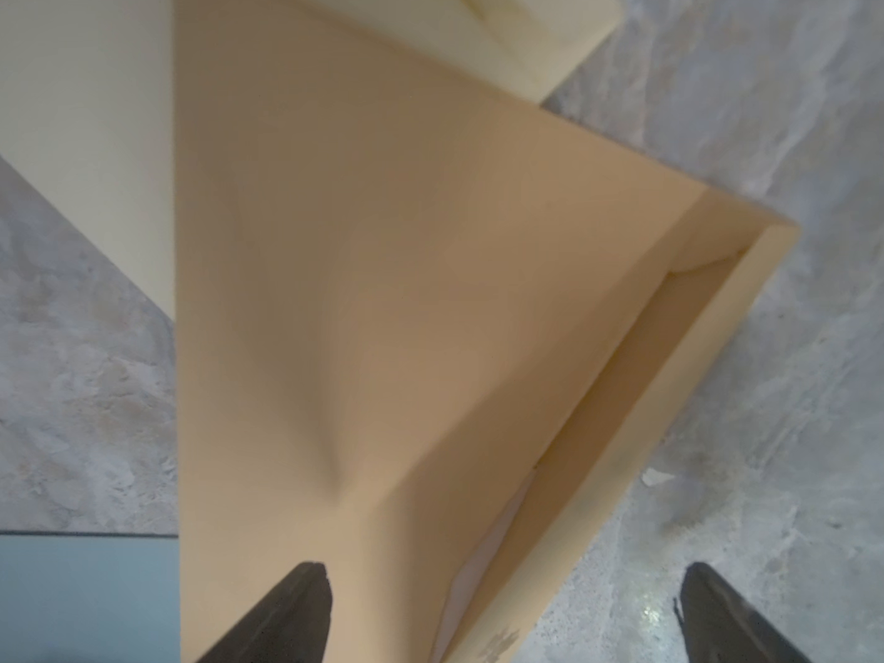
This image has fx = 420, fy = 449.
How far left/right must the TCP travel to sit in line with the tan envelope at 373,278, in cm?
=> 2.8 centimetres left
How far left/right must the TCP travel to sit in line with the cream envelope at 47,103, in cm?
=> 9.2 centimetres left
How far do you have to raise or lower the gripper, in its own frame, to point straight at the cream envelope at 47,103, in cm?
=> 9.0 centimetres up
How far does the TCP still need to travel forward to reach the level of the cream envelope at 47,103, in cm?
=> around 3.2 centimetres
How far in front of the tool tip does the tan envelope at 373,278 sit along the tool axis, ignoring sideways offset, in cm?
=> around 2.2 centimetres
